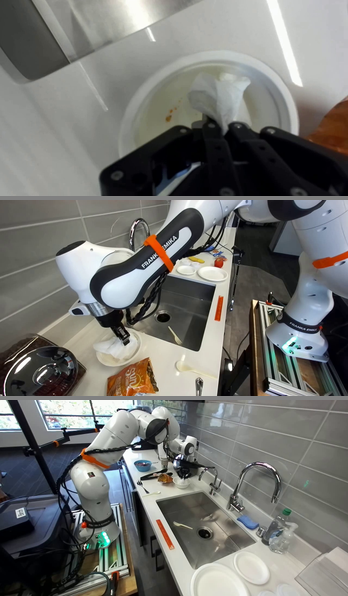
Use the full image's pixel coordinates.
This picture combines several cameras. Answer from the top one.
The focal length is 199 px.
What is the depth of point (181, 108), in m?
0.217
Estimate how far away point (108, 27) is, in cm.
34.8
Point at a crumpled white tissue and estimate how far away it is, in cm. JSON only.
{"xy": [217, 95], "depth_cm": 14.1}
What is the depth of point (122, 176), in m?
0.084
